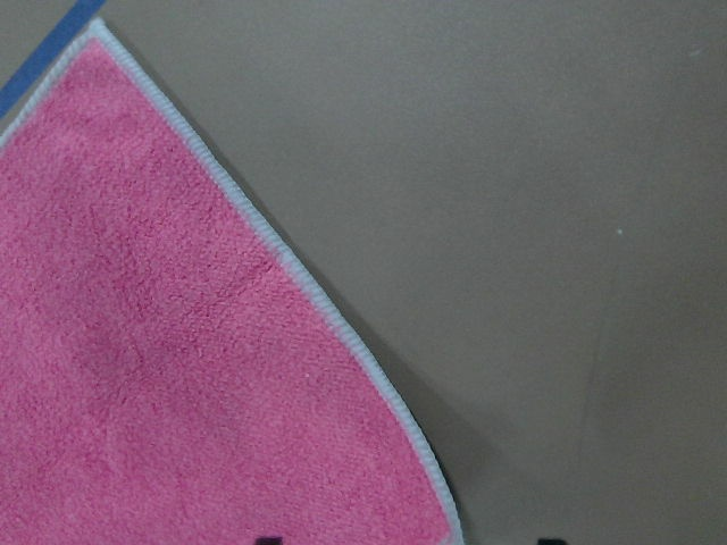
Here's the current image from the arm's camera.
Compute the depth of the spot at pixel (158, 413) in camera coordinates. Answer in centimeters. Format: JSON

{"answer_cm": 21.0}

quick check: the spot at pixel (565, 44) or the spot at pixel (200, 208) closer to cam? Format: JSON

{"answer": "spot at pixel (565, 44)"}

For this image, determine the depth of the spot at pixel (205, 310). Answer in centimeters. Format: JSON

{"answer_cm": 20.4}

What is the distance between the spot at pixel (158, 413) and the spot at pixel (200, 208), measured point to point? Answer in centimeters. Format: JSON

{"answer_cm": 8.4}

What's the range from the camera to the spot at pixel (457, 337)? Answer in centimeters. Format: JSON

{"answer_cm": 18.0}

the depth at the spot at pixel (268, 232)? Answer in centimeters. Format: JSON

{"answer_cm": 19.6}

